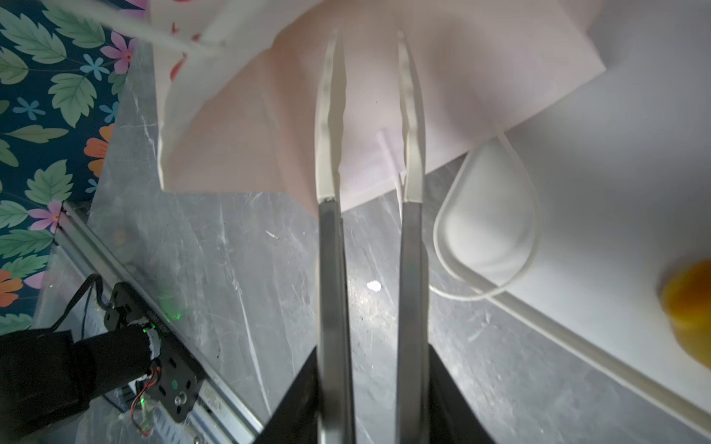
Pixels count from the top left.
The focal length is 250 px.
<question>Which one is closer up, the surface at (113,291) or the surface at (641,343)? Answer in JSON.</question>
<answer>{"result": "surface at (641,343)"}</answer>
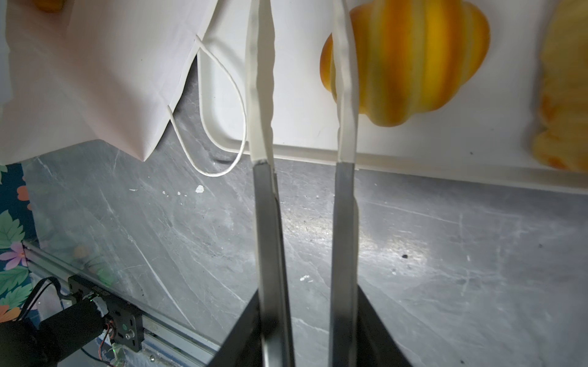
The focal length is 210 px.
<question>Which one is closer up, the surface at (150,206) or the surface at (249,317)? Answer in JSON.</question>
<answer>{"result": "surface at (249,317)"}</answer>
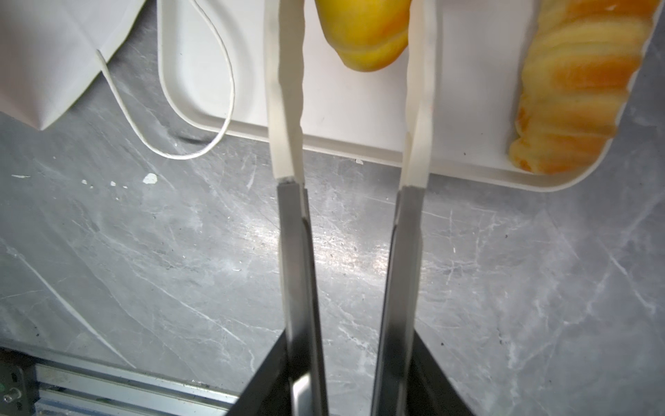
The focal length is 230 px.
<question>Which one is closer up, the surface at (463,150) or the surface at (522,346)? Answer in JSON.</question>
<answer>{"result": "surface at (463,150)"}</answer>
